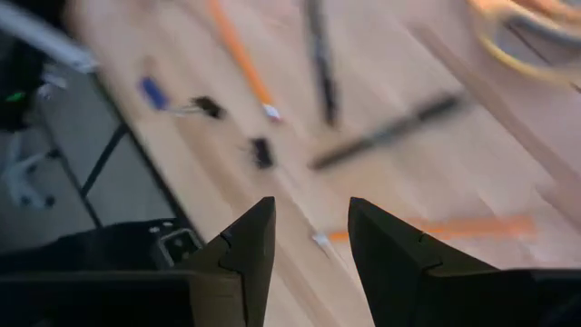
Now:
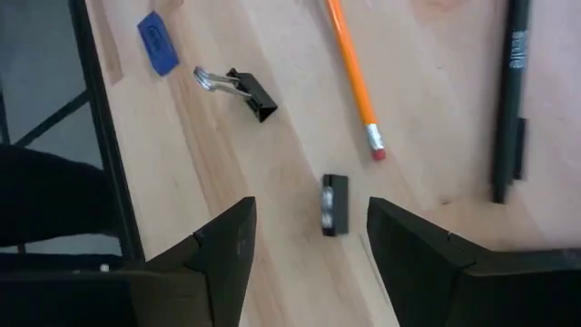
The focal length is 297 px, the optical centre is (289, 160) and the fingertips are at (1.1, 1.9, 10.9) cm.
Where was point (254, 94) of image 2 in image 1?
[211, 108]
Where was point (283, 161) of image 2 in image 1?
[235, 140]
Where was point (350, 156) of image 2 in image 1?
[264, 125]
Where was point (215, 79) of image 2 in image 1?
[191, 107]
